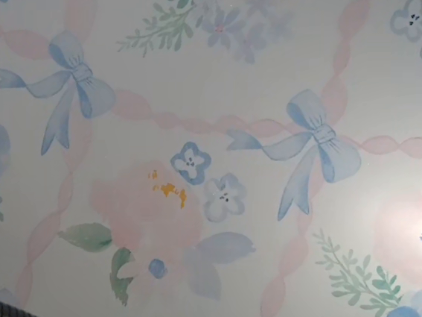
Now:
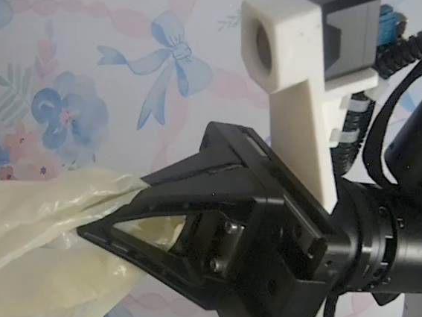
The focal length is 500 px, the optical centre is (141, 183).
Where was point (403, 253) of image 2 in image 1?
moved
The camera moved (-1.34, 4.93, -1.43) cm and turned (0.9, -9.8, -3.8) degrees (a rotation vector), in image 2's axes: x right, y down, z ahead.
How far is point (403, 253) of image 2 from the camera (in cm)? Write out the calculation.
Same point in image 1: it moved, so can't triangulate
Depth ≈ 25.4 cm
